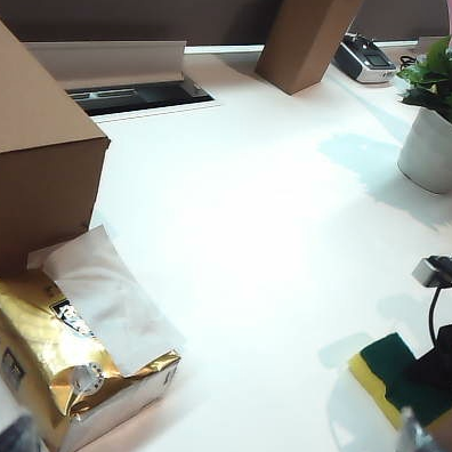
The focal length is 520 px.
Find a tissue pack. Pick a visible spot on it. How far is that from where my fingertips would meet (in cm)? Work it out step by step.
Where the fingertips would meet: pixel (216, 435), depth ≈ 9.5 cm
Tissue pack: pixel (53, 362), depth ≈ 36.9 cm
Forward = object depth − fingertip depth = 36.9 − 9.5 = 27.4 cm
Right of the fingertips ≈ -14.2 cm
Down from the fingertips ≈ 5.8 cm
Straight-line distance = √(forward² + right² + down²) = √(27.4² + (-14.2)² + 5.8²) = 31.4 cm
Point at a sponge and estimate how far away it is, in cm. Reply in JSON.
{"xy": [379, 365], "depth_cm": 54.5}
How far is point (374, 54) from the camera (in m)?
1.352
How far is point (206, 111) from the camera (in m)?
0.865
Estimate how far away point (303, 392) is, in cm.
51.1
